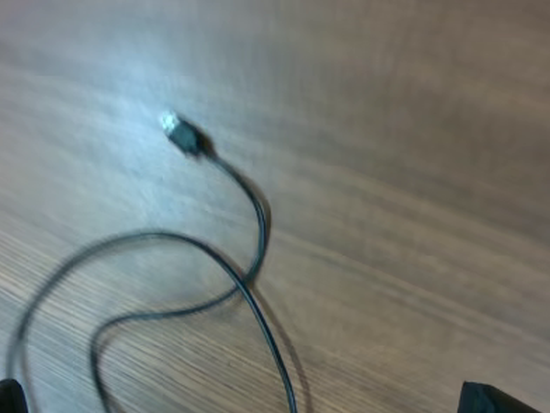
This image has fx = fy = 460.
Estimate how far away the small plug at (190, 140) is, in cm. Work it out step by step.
True size: about 3.6 cm
Edge pixels: (162, 115), (207, 155)
Size in the image = sqrt((207 - 162)^2 + (155 - 115)^2) = 60 px
Depth = focal length * true size / size in the image = 460 * 3.6 / 60 = 27.6 cm
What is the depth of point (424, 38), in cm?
23.2
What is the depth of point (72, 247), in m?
0.28
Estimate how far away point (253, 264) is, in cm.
24.6
